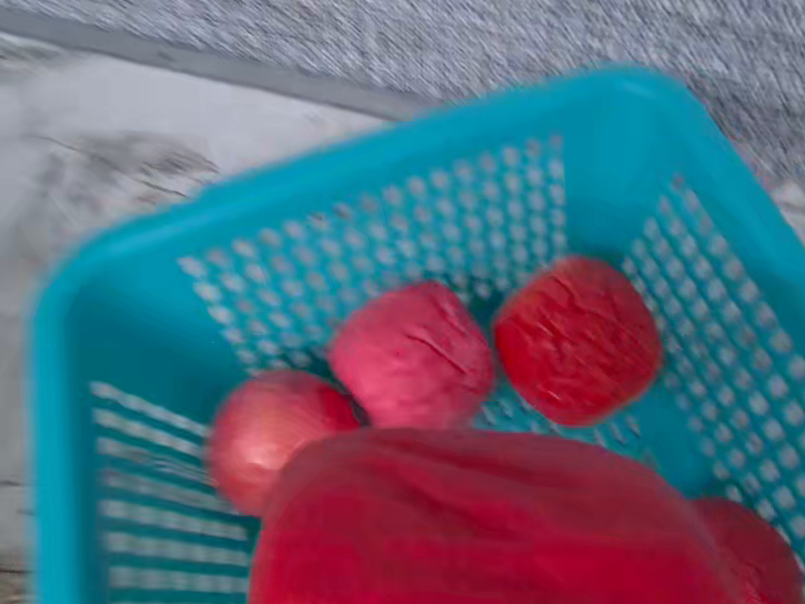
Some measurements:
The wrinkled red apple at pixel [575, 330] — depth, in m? 0.285 m
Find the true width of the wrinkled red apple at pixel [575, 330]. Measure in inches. 2.8 in
